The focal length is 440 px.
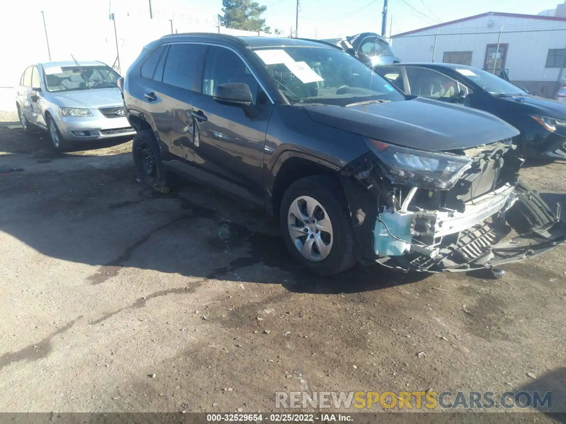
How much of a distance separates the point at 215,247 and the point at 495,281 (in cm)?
262

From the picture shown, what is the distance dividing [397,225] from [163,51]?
381cm

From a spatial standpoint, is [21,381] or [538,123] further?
[538,123]

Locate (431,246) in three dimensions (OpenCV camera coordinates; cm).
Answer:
(106, 25, 313)

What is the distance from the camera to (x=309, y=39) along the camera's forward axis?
16.5 ft

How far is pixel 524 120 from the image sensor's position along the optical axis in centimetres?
658

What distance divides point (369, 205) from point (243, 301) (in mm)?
1254

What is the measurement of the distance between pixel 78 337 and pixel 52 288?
0.87 metres

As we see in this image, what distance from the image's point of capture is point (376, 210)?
317cm

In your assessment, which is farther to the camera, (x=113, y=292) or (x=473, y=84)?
(x=473, y=84)

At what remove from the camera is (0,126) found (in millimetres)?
12016

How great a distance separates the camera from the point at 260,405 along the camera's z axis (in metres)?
2.48

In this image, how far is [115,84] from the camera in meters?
9.42

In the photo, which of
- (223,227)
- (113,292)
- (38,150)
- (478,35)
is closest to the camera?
(113,292)

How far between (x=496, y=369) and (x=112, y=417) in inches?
90.4

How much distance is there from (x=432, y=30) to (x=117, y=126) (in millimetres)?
26410

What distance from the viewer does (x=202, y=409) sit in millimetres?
2447

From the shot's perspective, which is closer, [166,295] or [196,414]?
[196,414]

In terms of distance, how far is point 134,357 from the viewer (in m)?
2.87

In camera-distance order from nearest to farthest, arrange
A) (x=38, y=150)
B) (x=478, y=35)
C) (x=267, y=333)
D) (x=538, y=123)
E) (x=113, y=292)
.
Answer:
1. (x=267, y=333)
2. (x=113, y=292)
3. (x=538, y=123)
4. (x=38, y=150)
5. (x=478, y=35)

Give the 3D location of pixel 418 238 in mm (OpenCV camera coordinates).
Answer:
(980, 188, 3146)

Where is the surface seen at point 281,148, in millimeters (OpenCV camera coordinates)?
(-11, -533, 3654)

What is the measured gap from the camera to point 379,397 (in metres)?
2.52
